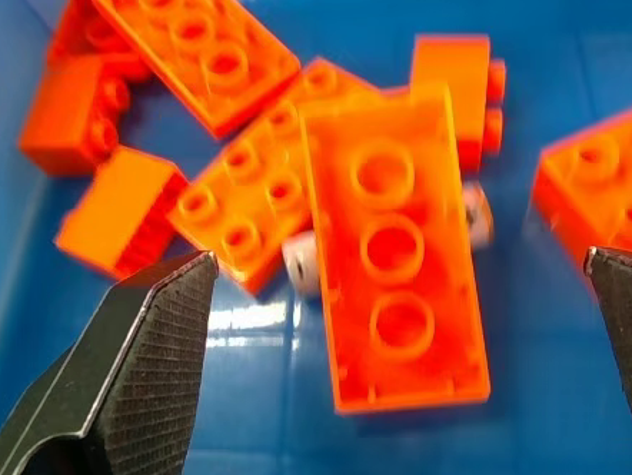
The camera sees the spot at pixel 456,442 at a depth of 4 in.
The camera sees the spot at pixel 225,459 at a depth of 5 in.
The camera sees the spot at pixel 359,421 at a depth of 5 in.
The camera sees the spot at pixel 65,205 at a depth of 6 in.
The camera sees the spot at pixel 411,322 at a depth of 4 in.
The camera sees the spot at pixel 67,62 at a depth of 6 in.
